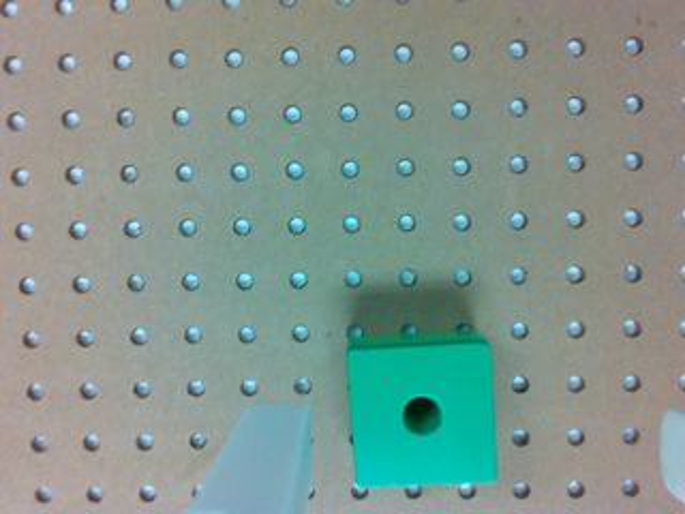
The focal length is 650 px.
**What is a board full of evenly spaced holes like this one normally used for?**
Hanging or mounting tools and parts

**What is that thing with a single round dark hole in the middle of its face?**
It is a green square block with a hole in it.

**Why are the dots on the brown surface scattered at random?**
They aren't random; the dots are arranged in a regular grid of rows and columns.

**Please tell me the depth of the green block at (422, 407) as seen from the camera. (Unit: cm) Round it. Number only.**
29

